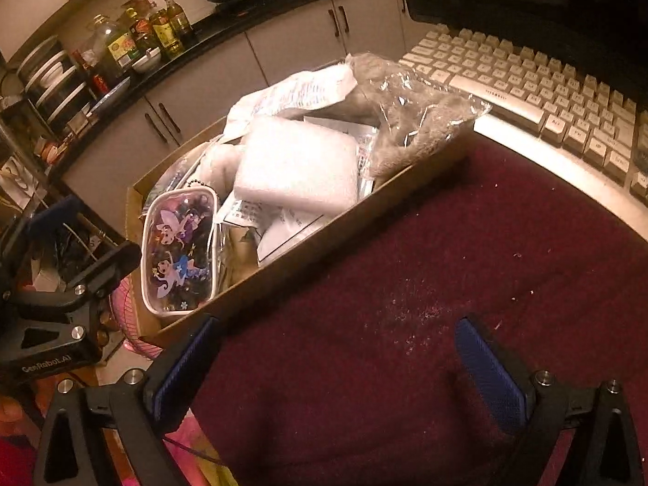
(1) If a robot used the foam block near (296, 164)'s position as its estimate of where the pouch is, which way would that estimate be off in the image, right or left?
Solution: Right
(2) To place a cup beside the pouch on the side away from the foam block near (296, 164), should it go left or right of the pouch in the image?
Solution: Left
